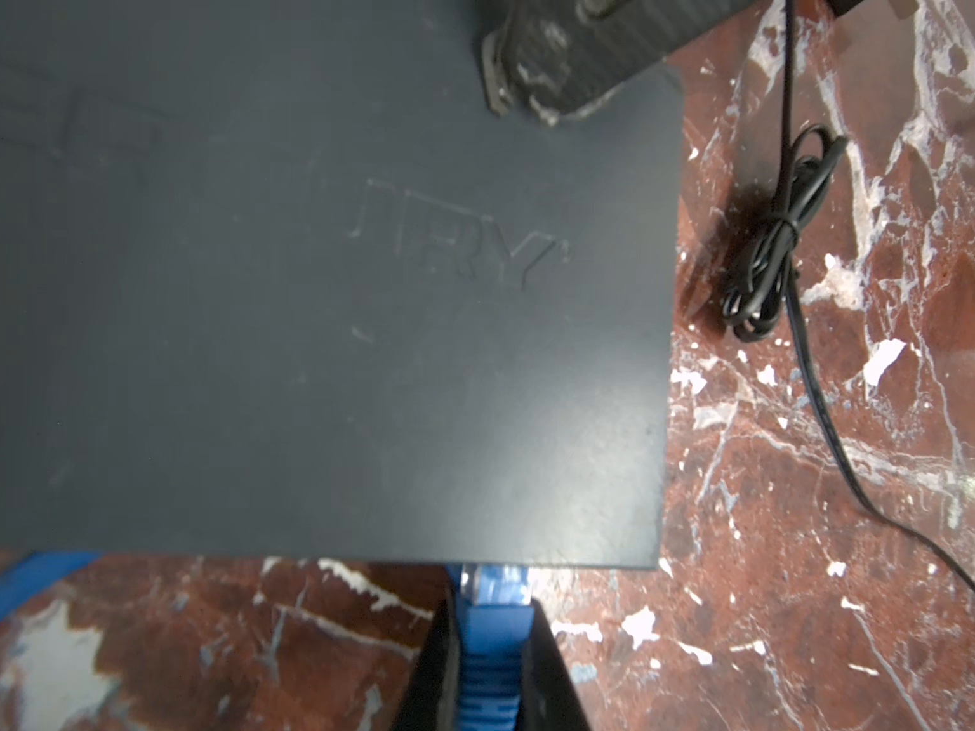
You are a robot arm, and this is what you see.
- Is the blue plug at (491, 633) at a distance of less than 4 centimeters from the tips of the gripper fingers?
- yes
